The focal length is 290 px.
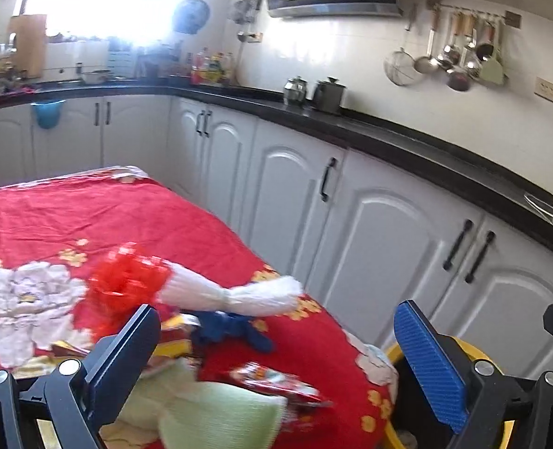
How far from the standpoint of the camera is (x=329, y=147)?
78.4 cm

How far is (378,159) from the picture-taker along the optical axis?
26.47 inches

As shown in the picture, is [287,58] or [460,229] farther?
[287,58]

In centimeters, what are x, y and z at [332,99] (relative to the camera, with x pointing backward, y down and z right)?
(-126.0, -59.5, 26.9)

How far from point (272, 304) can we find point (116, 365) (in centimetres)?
20.3

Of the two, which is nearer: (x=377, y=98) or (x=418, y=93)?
(x=418, y=93)

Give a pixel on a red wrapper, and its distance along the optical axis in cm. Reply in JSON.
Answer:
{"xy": [279, 388], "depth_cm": 20.2}

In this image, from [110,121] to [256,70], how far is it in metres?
1.005

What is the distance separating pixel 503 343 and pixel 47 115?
193.1cm

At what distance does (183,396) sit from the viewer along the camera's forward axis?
0.167 metres

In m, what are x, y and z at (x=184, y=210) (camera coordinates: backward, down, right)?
(-0.482, -0.024, -0.160)

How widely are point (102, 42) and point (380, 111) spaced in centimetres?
186.1

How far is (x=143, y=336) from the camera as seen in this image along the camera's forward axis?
90mm

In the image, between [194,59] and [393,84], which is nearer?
[393,84]

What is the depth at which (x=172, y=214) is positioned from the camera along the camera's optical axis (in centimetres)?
46.9

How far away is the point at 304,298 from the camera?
346mm

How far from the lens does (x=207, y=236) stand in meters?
0.431

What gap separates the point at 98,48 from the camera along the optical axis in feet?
4.697
